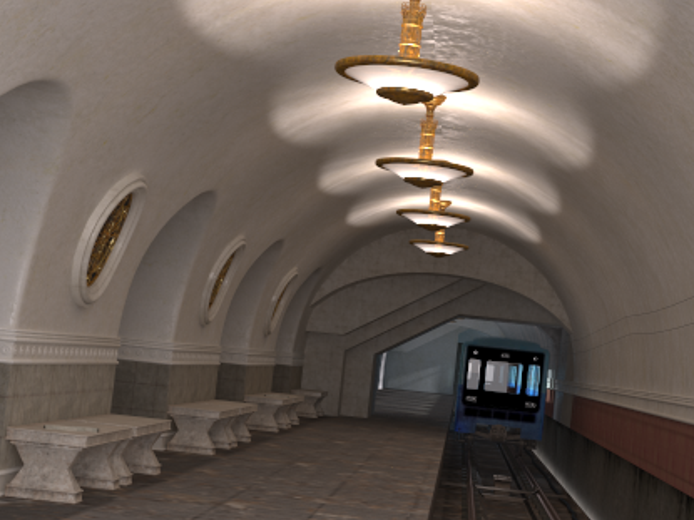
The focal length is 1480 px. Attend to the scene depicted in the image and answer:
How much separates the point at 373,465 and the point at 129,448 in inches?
184

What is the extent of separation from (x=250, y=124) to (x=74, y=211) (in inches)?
120

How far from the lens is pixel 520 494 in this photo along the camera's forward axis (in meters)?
29.8

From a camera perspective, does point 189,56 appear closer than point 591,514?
Yes

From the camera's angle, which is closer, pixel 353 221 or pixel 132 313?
pixel 132 313

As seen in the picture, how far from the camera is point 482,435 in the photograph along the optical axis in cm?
3718

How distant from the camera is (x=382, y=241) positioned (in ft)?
96.7

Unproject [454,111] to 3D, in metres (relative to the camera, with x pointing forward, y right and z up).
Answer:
(15.86, 1.15, 1.60)

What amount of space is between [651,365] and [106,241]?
25.3ft

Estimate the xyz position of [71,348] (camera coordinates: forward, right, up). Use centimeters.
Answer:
(1260, -232, -75)

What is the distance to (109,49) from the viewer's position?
32.4 ft

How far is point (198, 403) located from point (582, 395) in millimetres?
10751

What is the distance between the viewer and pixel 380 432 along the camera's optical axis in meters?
26.2

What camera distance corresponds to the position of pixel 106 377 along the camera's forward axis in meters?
14.0

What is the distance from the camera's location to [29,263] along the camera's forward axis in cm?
1103

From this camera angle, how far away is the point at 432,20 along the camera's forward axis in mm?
11819

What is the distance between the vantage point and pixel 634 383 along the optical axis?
19.4m

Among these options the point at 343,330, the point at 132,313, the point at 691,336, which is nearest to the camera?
the point at 691,336

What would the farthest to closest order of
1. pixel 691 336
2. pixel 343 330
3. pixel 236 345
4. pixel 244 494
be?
pixel 343 330, pixel 236 345, pixel 691 336, pixel 244 494

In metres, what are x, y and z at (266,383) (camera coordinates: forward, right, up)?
(25.50, -1.37, -2.12)

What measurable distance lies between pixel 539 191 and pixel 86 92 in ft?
33.6

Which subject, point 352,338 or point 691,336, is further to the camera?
point 352,338

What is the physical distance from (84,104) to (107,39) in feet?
2.58
